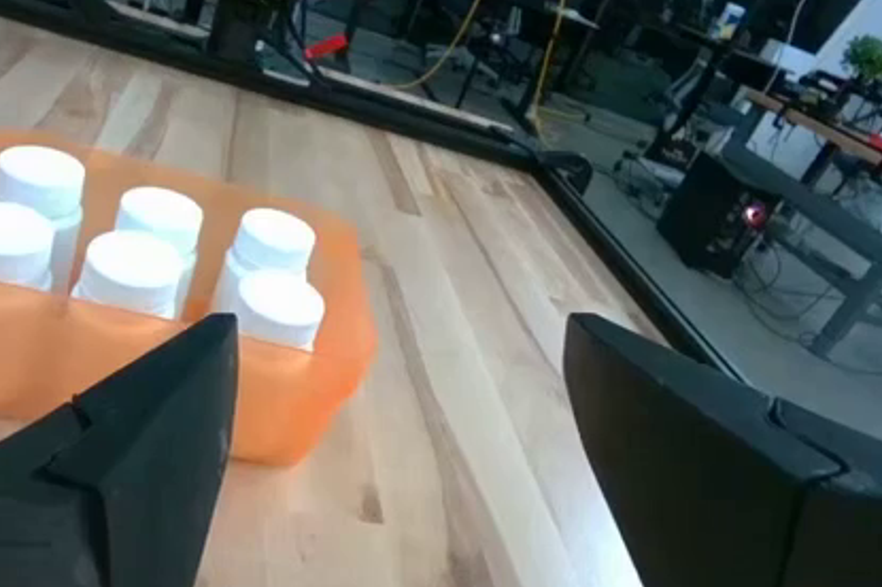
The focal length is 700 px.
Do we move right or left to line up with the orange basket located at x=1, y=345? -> left
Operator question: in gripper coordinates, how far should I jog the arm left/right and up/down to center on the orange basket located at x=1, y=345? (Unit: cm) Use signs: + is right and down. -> [-13.4, 6.6]
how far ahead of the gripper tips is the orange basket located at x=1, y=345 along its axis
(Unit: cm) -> 11.8
